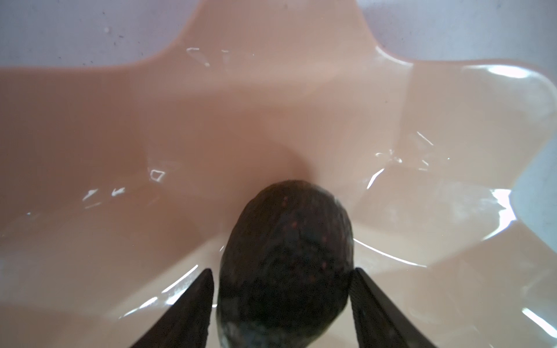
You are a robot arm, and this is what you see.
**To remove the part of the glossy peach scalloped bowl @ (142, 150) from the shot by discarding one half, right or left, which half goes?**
left

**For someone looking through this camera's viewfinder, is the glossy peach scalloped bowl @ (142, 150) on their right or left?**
left

